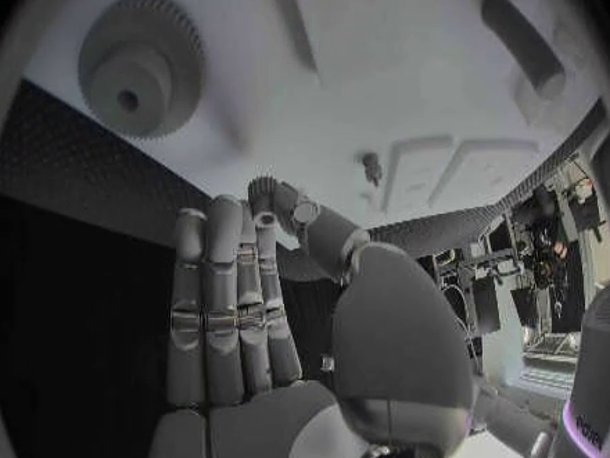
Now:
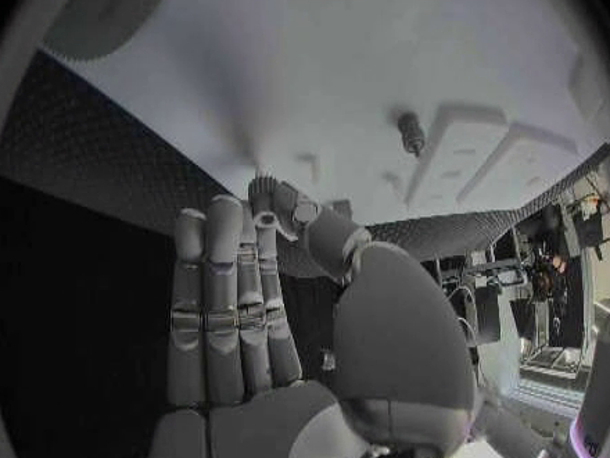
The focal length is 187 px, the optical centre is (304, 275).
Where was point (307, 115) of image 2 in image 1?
[294, 164]
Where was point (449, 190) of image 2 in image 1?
[418, 199]
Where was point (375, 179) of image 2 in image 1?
[352, 197]
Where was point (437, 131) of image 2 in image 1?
[393, 161]
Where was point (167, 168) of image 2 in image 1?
[191, 200]
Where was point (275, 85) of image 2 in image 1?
[271, 149]
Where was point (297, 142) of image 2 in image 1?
[289, 180]
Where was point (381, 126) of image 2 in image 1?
[350, 164]
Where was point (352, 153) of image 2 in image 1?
[331, 182]
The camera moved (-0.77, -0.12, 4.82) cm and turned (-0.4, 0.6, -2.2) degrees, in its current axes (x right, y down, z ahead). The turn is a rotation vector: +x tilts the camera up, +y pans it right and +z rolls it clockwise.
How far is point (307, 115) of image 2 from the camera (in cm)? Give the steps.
Match in image 1: (294, 164)
Lens distortion: too large to triangulate
Depth ≈ 8.9 cm
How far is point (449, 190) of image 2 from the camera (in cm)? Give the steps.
Match in image 1: (418, 199)
Lens distortion: too large to triangulate
Depth ≈ 15.4 cm
